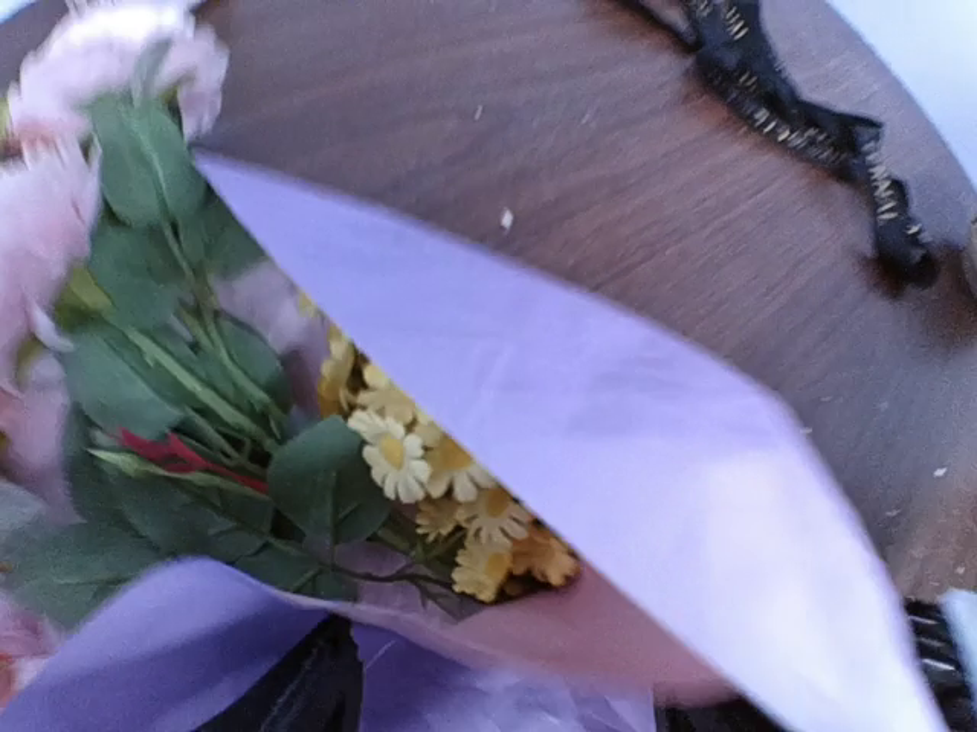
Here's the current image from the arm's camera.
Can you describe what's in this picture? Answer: A bouquet with pink blooms, small daisy-like flowers and green leaves lies in purple wrapping on a dark wood-grain table, with a printed ribbon nearby.
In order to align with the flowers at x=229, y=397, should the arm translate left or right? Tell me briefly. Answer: Hmm, left.
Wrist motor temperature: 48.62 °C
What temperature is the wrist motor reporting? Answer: The wrist motor is reporting 48.62 °C.
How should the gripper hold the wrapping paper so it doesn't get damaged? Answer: Gently, by the edge, without crushing it.
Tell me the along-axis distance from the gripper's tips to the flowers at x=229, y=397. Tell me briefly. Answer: About 52 mm.
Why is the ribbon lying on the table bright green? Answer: The ribbon on the table is actually black with pale lettering, not bright green.
